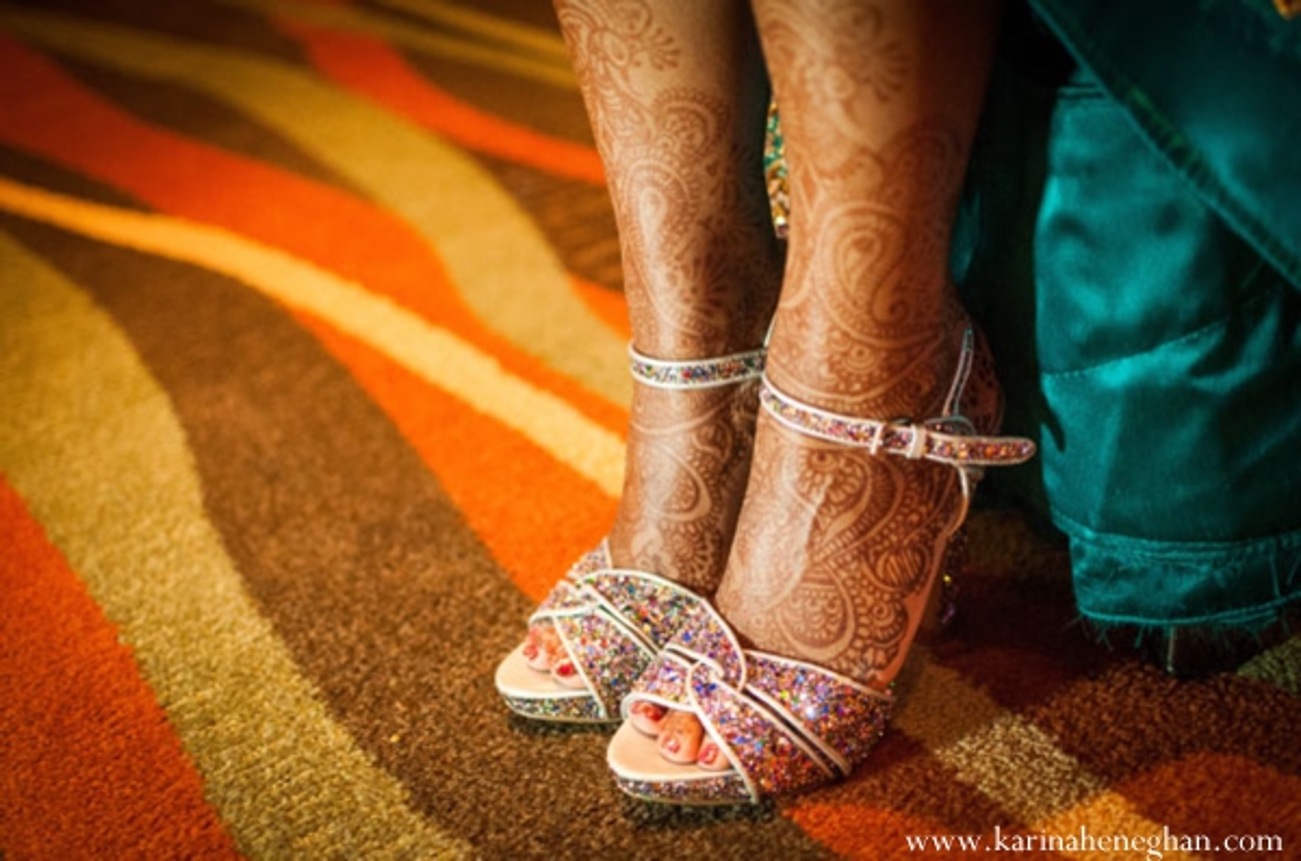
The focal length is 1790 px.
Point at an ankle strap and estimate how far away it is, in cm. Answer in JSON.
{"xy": [900, 434], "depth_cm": 72.5}
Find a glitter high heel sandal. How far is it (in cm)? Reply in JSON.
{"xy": [773, 688], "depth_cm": 73.1}
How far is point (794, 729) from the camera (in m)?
0.728
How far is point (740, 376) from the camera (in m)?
0.789
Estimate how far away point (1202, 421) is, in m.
0.730
